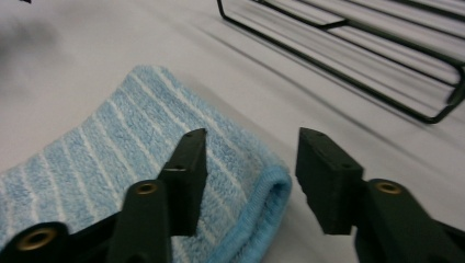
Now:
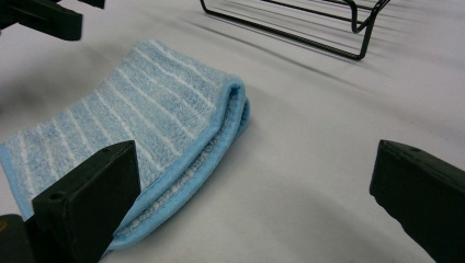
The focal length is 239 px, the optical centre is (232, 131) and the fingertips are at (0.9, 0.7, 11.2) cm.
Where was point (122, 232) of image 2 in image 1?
out of view
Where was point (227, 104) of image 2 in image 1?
[265, 203]
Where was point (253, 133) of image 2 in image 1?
[290, 221]
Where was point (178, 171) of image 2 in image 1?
out of view
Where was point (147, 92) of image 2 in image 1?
[149, 147]
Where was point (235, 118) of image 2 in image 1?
[273, 221]
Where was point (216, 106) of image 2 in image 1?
[247, 198]
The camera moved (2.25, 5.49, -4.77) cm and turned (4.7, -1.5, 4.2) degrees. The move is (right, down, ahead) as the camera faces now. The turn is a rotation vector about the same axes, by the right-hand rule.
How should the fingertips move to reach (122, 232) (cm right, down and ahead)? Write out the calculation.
Same point in image 1: out of view, so can't triangulate
Depth by eye ≈ 13.1 cm
Right of the camera = (x - centre x) * depth / focal length = (122 - 232) * 13.1 / 239 = -6.0 cm
Down from the camera = (y - centre y) * depth / focal length = (232 - 131) * 13.1 / 239 = 5.5 cm
Offset = (right, down, depth) - fingertips = (-6.0, 5.5, 13.1) - (0.9, 0.7, 11.2) = (-6.9, 4.8, 1.9) cm
Between the fingers? no
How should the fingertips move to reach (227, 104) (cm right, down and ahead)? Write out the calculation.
Same point in image 1: (265, 203)
Lens distortion: small
With the camera's turn undone = (265, 203) rotated by (-4.7, 1.5, -4.2) degrees = (279, 222)
Disparity in y = 222 - 104 = 118 px
Pixels from centre = 222 - 131 = 91 px
Depth = (focal length * move down - pixels from centre * move ahead) / disparity = (239 * 5.49 - 91 * (-4.77)) / 118 = (1312.11 - (-434.07)) / 118 = 1746.18 / 118 = 14.8 cm
Right of the camera = (x - centre x) * depth / focal length = (227 - 232) * 14.8 / 239 = -0.3 cm
Down from the camera = (y - centre y) * depth / focal length = (104 - 131) * 14.8 / 239 = -1.7 cm
Offset = (right, down, depth) - fingertips = (-0.3, -1.7, 14.8) - (0.9, 0.7, 11.2) = (-1.2, -2.4, 3.6) cm
Between the fingers? no
